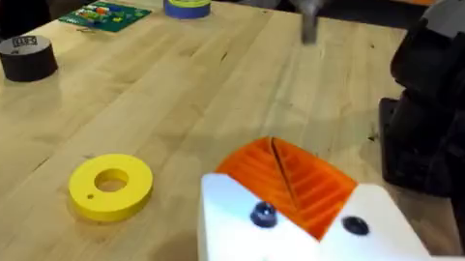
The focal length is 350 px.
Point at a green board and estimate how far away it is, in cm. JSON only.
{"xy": [109, 21], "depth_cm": 83.1}
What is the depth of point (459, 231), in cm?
36.0
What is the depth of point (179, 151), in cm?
45.1
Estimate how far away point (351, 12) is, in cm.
170.7
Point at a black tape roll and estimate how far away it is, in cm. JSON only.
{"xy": [26, 50], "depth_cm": 59.5}
